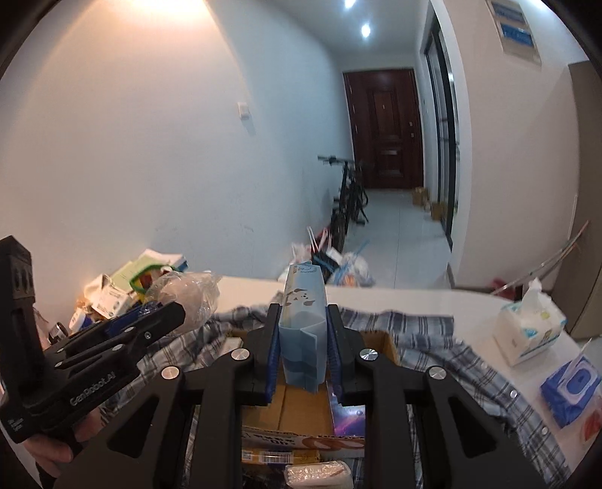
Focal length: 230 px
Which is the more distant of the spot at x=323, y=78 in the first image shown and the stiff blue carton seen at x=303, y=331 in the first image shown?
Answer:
the spot at x=323, y=78 in the first image shown
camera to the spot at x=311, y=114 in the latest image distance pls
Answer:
6.5 feet
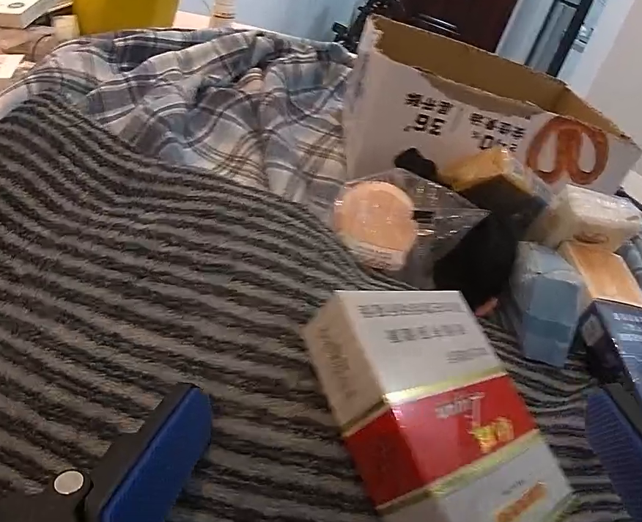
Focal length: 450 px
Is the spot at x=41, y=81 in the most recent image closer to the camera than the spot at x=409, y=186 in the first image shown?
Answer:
yes
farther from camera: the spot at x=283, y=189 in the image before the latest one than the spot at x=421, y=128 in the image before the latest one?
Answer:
no
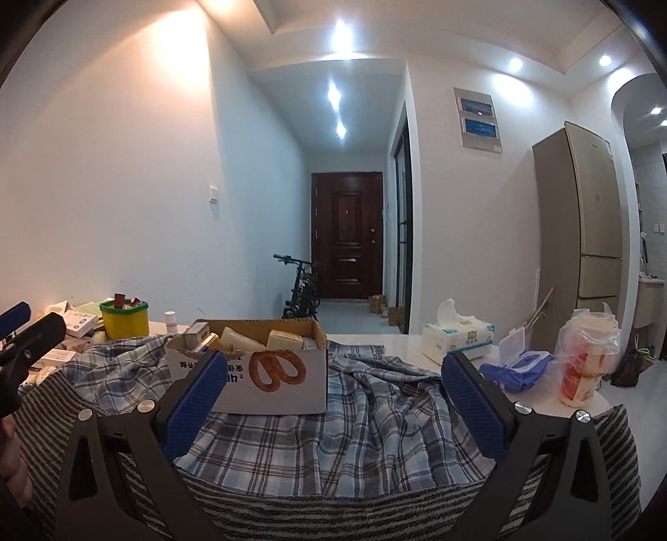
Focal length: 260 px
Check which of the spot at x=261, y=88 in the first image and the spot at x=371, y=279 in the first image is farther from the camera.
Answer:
the spot at x=371, y=279 in the first image
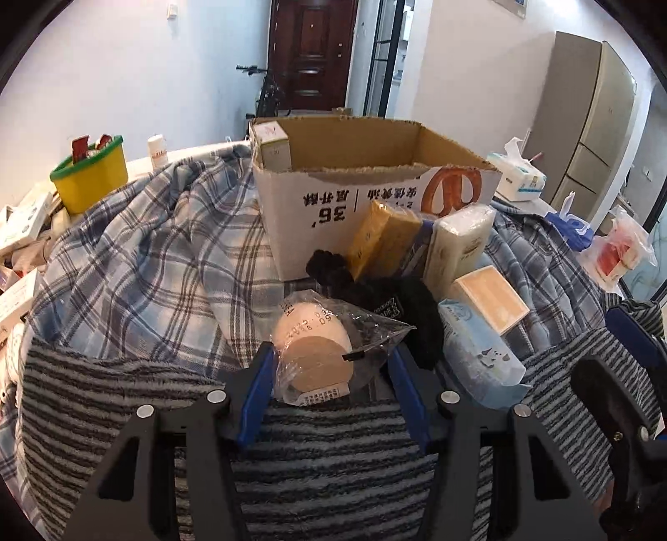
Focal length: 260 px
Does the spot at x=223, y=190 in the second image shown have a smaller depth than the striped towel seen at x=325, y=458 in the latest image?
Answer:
no
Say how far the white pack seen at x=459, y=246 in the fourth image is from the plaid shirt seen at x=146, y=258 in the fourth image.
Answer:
0.9 feet
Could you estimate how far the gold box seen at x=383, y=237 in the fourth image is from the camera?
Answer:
0.5 feet
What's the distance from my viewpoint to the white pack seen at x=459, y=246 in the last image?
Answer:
0.5 feet
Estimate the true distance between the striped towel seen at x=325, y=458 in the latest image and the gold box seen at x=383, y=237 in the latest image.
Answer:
0.4 feet
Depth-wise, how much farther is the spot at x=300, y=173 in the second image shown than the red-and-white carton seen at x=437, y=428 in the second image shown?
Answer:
0.6 feet
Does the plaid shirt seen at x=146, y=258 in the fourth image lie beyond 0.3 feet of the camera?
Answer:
yes
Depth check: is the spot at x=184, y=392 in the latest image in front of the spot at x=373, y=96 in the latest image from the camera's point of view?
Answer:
yes
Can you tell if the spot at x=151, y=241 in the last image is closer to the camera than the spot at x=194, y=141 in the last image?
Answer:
yes
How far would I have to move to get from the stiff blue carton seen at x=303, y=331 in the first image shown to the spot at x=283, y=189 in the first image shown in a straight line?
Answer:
5.4 feet
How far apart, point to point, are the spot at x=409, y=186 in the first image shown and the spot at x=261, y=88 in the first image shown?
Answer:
10.3 feet
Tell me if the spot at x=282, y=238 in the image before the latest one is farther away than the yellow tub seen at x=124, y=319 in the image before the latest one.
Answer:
yes
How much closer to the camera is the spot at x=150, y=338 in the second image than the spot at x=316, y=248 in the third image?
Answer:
13.8 feet
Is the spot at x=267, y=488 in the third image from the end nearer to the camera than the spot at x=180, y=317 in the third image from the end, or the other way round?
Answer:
the spot at x=267, y=488 in the third image from the end
